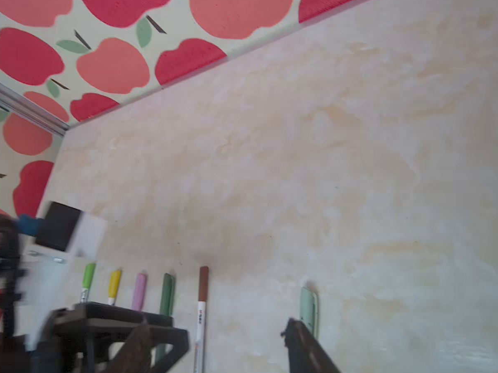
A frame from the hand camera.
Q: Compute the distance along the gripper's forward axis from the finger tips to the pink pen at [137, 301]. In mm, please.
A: 237 mm.
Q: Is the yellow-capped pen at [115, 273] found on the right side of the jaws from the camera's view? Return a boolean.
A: False
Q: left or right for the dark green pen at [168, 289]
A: Left.
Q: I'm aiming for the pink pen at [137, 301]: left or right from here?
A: Left.
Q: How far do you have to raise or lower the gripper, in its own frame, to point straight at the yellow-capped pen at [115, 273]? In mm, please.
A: Down 260 mm.
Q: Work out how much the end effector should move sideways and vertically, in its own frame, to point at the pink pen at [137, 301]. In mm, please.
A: Left 119 mm, then down 259 mm.
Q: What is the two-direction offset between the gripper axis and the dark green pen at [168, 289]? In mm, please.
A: Left 68 mm, then down 226 mm.
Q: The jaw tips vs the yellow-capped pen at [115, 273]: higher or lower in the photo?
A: Lower.
